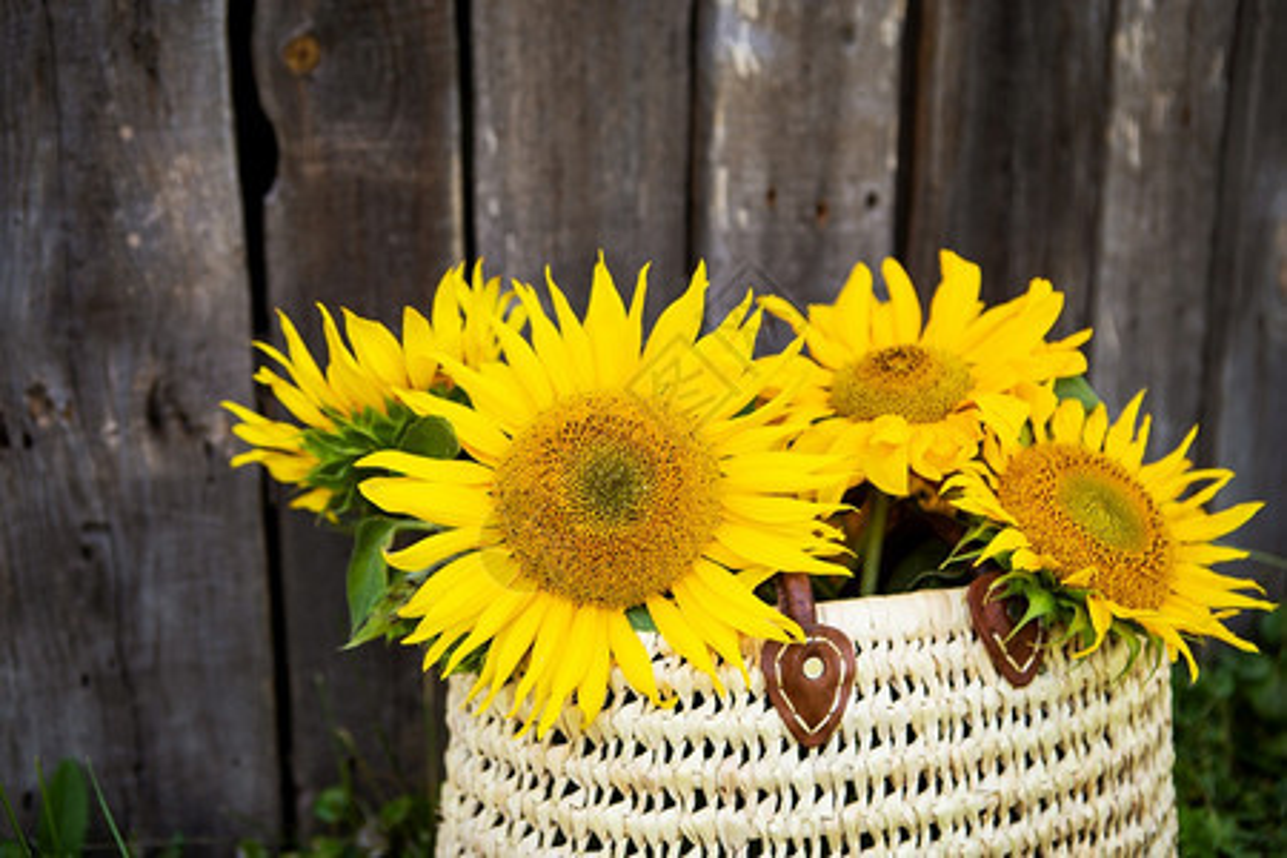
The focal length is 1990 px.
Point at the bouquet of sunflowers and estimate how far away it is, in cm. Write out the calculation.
Pixel: (725, 476)
Endpoints: (235, 459), (1248, 510)
Size in the image = sqrt((1248 - 235)**2 + (510 - 459)**2) = 1014 px
Real size ~ 44.3 cm
Depth = focal length * real size / size in the image = 1990 * 44.3 / 1014 = 86.9 cm
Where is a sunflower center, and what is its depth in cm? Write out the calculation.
Pixel: (607, 499)
Endpoints: (496, 510), (716, 487)
Size in the image = sqrt((716 - 496)**2 + (510 - 487)**2) = 221 px
Real size ~ 9.4 cm
Depth = focal length * real size / size in the image = 1990 * 9.4 / 221 = 84.6 cm
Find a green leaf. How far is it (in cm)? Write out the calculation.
Pixel: (367, 567)
Endpoints: (356, 630), (378, 519)
Size in the image = sqrt((378 - 356)**2 + (630 - 519)**2) = 113 px
Real size ~ 5.1 cm
Depth = focal length * real size / size in the image = 1990 * 5.1 / 113 = 89.8 cm
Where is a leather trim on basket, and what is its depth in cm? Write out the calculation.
Pixel: (807, 667)
Endpoints: (793, 573), (819, 745)
Size in the image = sqrt((819 - 793)**2 + (745 - 573)**2) = 174 px
Real size ~ 7.4 cm
Depth = focal length * real size / size in the image = 1990 * 7.4 / 174 = 84.6 cm
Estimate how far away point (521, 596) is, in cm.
84.5
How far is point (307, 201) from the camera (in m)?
1.130
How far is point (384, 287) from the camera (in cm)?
115.3
